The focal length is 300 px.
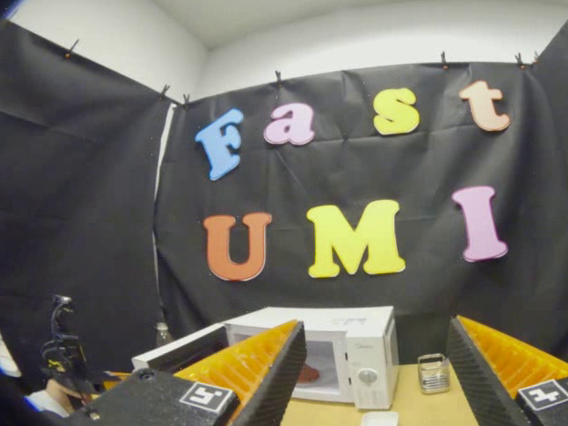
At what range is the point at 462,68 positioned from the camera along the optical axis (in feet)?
3.329

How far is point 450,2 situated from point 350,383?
8.779 ft

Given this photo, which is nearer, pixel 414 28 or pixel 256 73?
pixel 414 28

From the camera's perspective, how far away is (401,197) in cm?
102.0

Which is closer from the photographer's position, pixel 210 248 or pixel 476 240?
pixel 476 240

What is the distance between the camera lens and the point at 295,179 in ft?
3.926

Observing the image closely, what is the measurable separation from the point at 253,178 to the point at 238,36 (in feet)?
6.120

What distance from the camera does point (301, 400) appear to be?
2.090ft

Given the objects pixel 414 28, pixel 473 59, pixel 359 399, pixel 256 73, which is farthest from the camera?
pixel 256 73

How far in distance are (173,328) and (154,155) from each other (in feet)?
2.874

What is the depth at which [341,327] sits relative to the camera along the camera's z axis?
2.034 ft

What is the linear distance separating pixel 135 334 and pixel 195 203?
75.1 cm

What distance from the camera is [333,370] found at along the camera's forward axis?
2.427 feet

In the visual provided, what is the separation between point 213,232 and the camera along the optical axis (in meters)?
1.193

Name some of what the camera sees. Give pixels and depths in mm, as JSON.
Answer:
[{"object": "white microwave oven", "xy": [348, 350], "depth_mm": 556}]

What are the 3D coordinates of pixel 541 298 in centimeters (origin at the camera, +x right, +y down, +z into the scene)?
(88.0, 36.7, 69.4)

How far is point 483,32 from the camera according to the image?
125.2 cm

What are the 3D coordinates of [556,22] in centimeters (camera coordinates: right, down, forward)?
(189.7, -172.6, 98.8)
